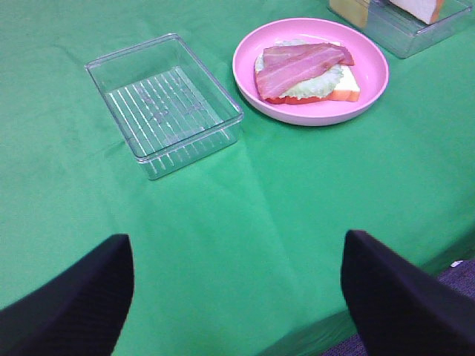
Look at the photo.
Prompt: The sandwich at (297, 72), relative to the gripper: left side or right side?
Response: Hmm, right.

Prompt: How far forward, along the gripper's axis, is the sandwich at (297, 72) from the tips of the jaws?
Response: Approximately 0.398 metres.

